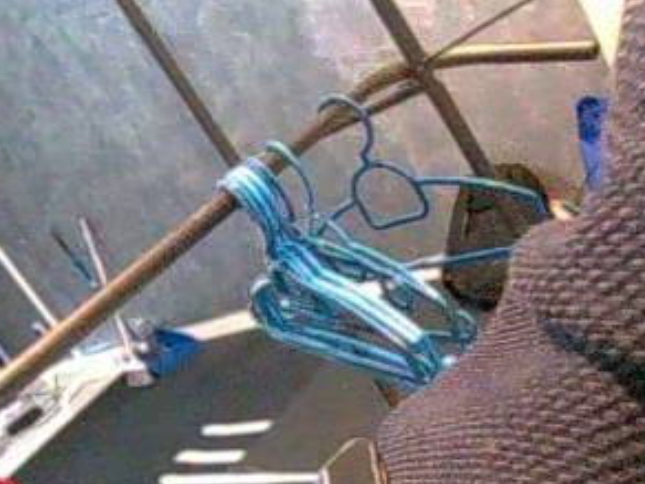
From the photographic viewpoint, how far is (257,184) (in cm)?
65.3

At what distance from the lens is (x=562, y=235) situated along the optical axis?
6.8 cm

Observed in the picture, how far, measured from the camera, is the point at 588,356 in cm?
6.3

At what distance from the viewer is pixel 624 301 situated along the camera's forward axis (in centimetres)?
6.1

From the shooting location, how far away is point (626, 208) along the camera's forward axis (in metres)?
0.06

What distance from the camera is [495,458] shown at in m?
0.07

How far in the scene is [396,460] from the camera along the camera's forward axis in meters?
0.08

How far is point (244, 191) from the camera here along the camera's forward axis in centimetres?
65.7

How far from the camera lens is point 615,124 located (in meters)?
0.07
